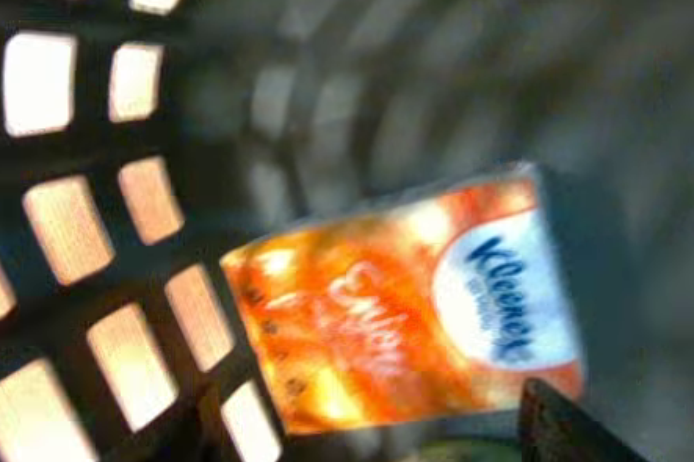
How far left/right, up/down and in/out from the fingertips is the orange packet, in centimeters?
Answer: 1.9 centimetres right, 1.2 centimetres up, 2.2 centimetres forward
